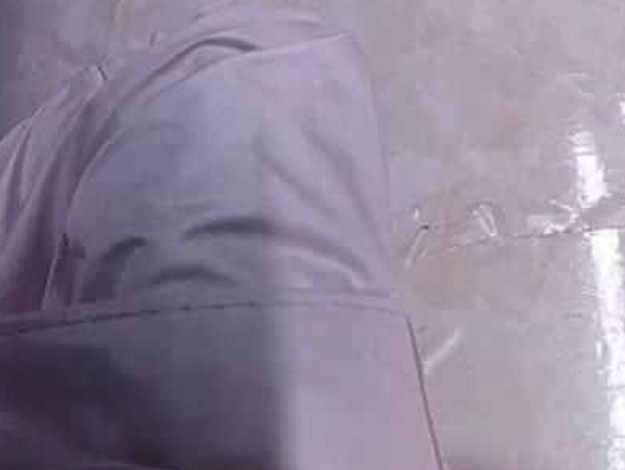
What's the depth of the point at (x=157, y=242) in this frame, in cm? 7.0 centimeters or so.
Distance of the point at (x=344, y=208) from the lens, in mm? Roughly 77 millimeters.
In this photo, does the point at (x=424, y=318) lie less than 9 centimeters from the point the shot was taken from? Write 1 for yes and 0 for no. 0
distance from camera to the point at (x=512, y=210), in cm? I'd estimate 11.7 centimeters.
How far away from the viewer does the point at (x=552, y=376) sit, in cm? The point at (x=552, y=376) sits about 10.6 centimeters away.
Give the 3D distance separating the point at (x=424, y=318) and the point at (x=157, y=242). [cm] Close to 6.3 centimeters.
